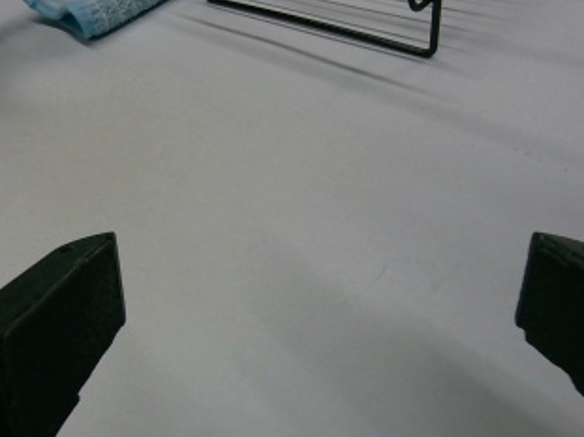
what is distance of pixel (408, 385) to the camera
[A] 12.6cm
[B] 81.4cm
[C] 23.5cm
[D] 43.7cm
[A] 12.6cm
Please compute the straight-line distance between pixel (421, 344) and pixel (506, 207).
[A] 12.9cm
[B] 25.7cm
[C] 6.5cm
[C] 6.5cm
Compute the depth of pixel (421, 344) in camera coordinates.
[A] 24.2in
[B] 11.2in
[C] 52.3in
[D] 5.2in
[D] 5.2in
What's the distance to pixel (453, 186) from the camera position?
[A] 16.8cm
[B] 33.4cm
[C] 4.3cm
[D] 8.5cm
[A] 16.8cm
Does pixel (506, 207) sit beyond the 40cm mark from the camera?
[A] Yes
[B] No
[B] No
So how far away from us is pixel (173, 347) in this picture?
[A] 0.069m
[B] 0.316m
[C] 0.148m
[C] 0.148m
